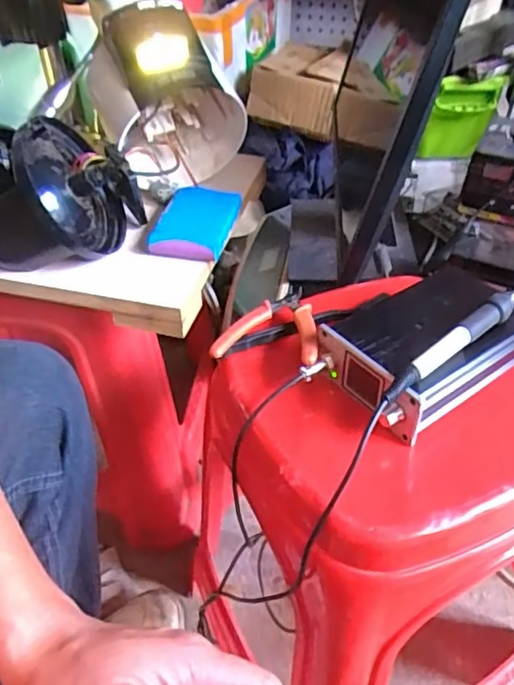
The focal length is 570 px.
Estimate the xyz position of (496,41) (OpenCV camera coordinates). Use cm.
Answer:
(45.7, -57.4, 106.0)

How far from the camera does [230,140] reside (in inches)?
24.69

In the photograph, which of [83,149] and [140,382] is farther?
[140,382]

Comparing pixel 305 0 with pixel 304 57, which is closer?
pixel 304 57

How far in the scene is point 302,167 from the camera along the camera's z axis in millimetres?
1145

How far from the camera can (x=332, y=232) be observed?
0.829 metres

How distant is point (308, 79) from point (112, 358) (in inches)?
27.96

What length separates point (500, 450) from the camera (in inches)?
16.26

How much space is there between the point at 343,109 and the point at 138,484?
0.770 meters

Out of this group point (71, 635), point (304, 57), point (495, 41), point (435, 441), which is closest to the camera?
point (71, 635)

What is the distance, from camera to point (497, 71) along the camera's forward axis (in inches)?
41.09

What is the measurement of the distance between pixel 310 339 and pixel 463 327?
0.120m

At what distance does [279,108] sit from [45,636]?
1.014 metres

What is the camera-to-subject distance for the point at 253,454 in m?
0.451

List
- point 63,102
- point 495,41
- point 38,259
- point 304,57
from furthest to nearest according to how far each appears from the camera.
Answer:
point 304,57, point 495,41, point 63,102, point 38,259

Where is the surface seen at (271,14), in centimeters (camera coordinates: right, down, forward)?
(3.1, -69.2, 118.8)

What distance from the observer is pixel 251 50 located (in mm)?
1172

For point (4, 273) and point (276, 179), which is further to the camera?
point (276, 179)

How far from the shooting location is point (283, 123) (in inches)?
44.05

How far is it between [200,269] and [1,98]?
2.526ft

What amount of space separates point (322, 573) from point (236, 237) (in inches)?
35.61

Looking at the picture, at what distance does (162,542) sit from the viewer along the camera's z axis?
2.712ft

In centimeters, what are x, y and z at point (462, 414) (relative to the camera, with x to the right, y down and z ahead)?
(16.3, 5.7, 44.9)
